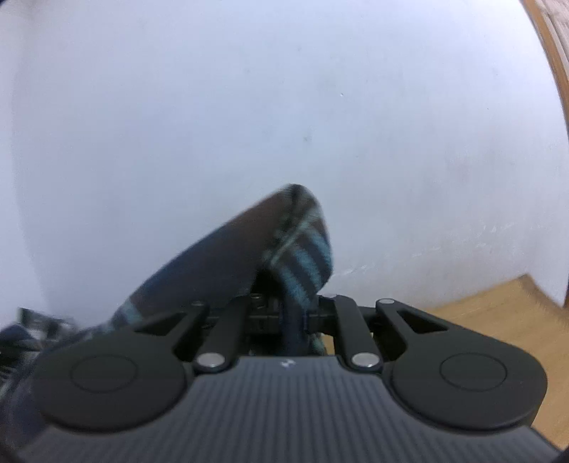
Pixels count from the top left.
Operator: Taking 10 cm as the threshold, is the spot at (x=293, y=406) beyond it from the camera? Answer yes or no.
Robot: no
